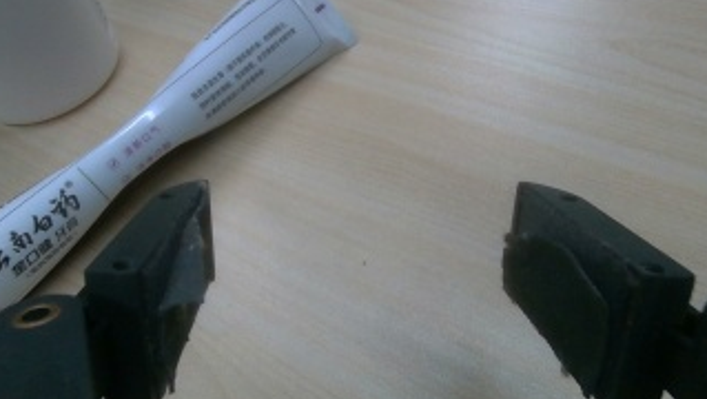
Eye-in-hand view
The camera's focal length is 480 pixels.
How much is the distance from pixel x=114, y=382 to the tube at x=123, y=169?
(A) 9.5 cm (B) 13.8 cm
(A) 9.5 cm
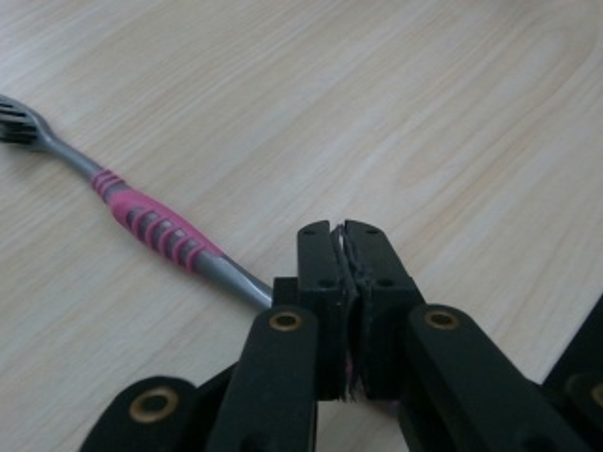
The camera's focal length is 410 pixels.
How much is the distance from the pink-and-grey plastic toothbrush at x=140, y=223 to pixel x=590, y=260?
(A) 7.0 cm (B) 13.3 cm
(B) 13.3 cm
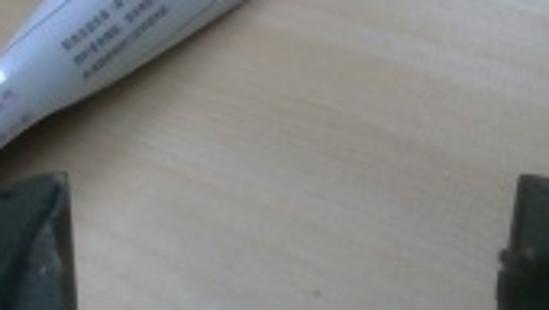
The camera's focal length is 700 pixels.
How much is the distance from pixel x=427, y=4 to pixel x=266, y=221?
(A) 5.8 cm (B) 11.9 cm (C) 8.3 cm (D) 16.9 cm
(C) 8.3 cm
